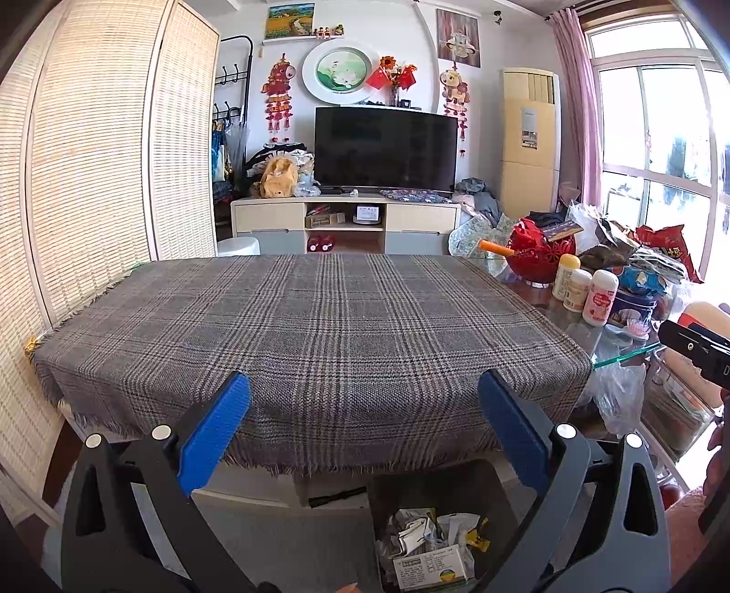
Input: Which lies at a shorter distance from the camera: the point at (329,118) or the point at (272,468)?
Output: The point at (272,468)
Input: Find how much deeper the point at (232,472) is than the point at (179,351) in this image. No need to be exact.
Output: 0.1 metres
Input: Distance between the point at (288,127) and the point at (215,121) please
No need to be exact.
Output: 0.6 metres
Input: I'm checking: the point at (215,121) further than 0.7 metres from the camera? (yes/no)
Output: Yes
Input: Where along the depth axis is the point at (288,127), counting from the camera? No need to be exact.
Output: 1.9 metres
